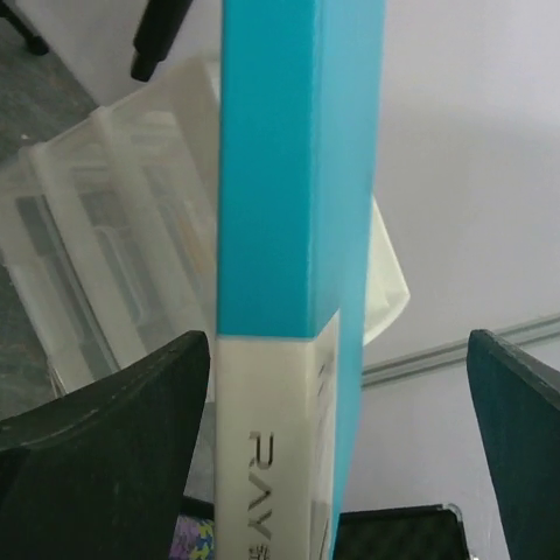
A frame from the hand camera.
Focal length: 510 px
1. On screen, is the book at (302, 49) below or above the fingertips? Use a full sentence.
The book at (302, 49) appears above the fingertips in the photo.
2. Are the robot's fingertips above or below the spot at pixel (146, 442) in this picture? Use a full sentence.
In the picture, the robot's fingertips are above the spot at pixel (146, 442).
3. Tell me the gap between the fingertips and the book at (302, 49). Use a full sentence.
The gap between the jaw tips and the book at (302, 49) is about 0.082 metres.
